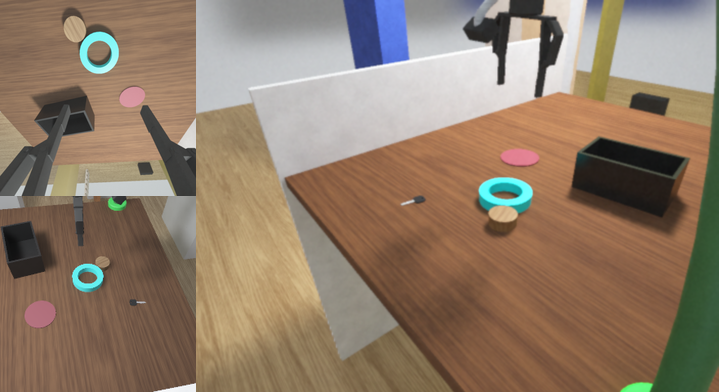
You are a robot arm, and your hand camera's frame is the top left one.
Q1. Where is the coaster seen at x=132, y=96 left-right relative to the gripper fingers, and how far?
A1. Approximately 12.9 cm right.

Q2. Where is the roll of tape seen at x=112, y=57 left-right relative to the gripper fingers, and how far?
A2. Approximately 3.2 cm right.

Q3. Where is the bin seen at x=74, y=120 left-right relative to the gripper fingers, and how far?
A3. Approximately 12.3 cm left.

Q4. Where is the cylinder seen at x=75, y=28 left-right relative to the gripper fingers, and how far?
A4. Approximately 7.2 cm left.

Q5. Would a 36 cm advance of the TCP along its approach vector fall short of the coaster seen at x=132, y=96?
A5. no

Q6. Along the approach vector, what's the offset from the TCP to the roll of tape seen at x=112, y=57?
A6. 21.4 cm.

